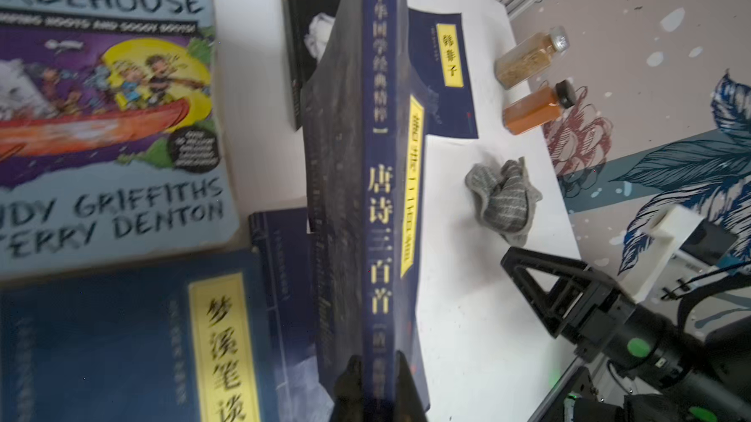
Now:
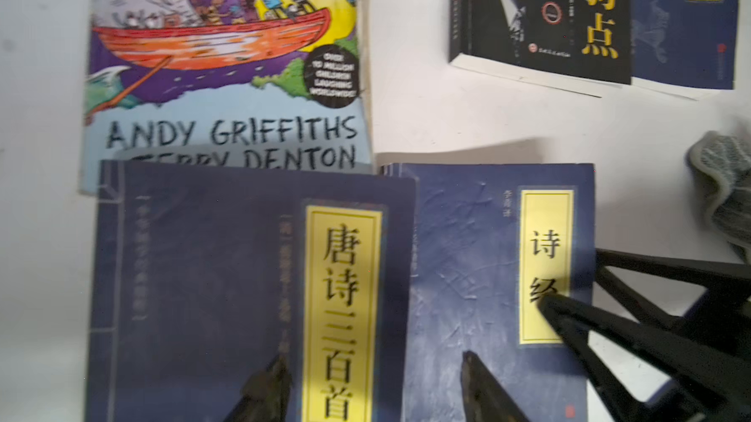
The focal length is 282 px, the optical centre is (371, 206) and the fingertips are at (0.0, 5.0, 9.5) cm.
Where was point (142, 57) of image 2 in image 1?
out of view
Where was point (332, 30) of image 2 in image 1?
[191, 114]
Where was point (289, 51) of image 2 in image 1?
[152, 132]
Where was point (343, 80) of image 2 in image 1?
[205, 151]
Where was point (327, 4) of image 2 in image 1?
[185, 95]
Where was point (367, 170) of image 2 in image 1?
[236, 219]
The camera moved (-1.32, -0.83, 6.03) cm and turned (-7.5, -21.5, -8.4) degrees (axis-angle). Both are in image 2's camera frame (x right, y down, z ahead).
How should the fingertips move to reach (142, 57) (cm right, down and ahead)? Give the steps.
In image 1: out of view, so can't triangulate
Depth by eye ≈ 13.2 cm
Right of the camera ≈ -10.7 cm
Down from the camera ≈ -6.6 cm
From the fingertips = (right, down, depth) − fingertips = (-10.7, -6.6, 13.2) − (0.0, 5.0, 9.5) = (-10.7, -11.6, 3.7) cm
Between the fingers? no
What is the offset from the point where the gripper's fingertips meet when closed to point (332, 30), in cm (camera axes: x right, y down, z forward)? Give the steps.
In image 1: (191, 114)
Lens distortion: small, but non-square pixels can throw off triangulation
Depth by eye ≈ 14.9 cm
Right of the camera ≈ -2.1 cm
Down from the camera ≈ -8.8 cm
From the fingertips = (right, down, depth) − fingertips = (-2.1, -8.8, 14.9) − (0.0, 5.0, 9.5) = (-2.1, -13.8, 5.4) cm
Between the fingers? no
